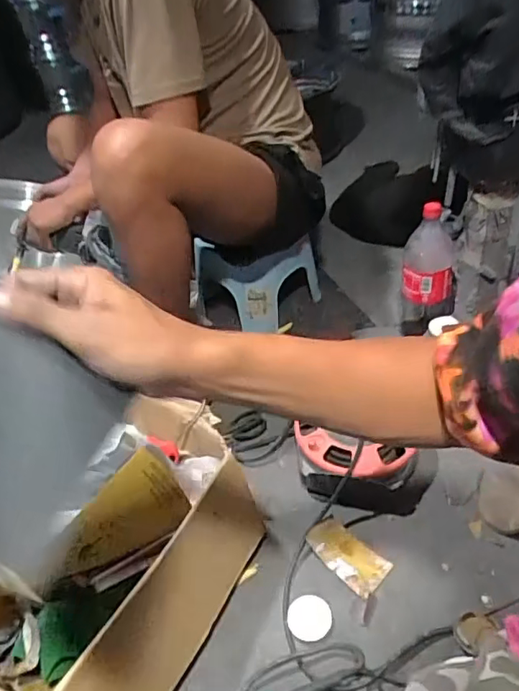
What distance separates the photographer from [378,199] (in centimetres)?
136.1

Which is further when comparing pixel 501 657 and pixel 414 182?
pixel 414 182

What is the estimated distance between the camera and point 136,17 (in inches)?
34.86

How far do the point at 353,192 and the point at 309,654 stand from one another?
1.018 meters

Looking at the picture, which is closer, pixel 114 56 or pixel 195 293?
pixel 114 56

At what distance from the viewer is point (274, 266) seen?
1115 mm

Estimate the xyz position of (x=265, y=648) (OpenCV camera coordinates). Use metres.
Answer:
(0.008, 0.401, 0.719)

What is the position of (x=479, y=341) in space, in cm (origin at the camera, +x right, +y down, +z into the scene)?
(13.9, -0.3, 34.5)

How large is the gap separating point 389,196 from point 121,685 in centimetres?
118.1

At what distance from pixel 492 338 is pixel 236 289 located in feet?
2.817

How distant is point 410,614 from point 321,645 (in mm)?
128

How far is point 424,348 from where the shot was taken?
0.412 m

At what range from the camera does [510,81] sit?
688 mm

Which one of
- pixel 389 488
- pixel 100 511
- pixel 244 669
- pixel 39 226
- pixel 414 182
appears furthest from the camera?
pixel 414 182

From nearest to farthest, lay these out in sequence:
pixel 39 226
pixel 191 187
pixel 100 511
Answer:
pixel 100 511, pixel 191 187, pixel 39 226

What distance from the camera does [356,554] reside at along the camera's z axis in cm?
81.5

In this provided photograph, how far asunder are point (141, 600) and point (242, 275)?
68.6 cm

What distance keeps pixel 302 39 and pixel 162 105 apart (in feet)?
3.573

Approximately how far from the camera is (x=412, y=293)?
1035mm

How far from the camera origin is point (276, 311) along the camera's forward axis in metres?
1.187

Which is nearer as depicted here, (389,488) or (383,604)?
(383,604)

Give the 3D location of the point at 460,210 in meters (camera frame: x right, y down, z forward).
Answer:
(0.322, -0.217, 0.873)

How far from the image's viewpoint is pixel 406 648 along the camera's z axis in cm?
71.1
